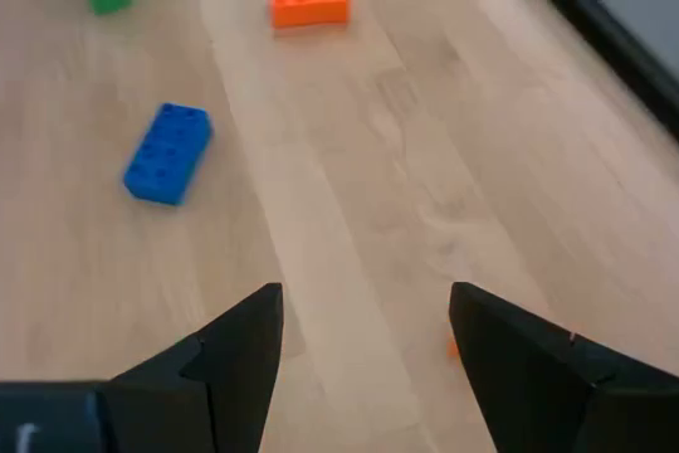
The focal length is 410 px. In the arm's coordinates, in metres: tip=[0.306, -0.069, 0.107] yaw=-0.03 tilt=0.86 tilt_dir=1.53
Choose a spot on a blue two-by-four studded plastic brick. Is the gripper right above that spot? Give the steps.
Blue two-by-four studded plastic brick: at (162, 167)
Where the gripper would land: (346, 371)
Offset right in the picture ≈ -0.107 m
Offset up in the picture ≈ 0.109 m
Picture right, in the arm's axes = (cos(yaw), sin(yaw)) = (cos(-0.03), sin(-0.03)) = (1.000, -0.030)
Picture up, in the arm's axes = (-sin(yaw), cos(yaw)) = (0.030, 1.000)
Move = offset right · picture right + offset up · picture up = -0.107 · (1.000, -0.030) + 0.109 · (0.030, 1.000) = (-0.104, 0.112) m
New position = tip + move = (0.306, -0.069) + (-0.104, 0.112) = (0.202, 0.043) m
Distance to move = √((-0.104)² + 0.112²) = 0.153 m
Lined up (within 0.02 m)? 0.153 ≥ 0.02, so no
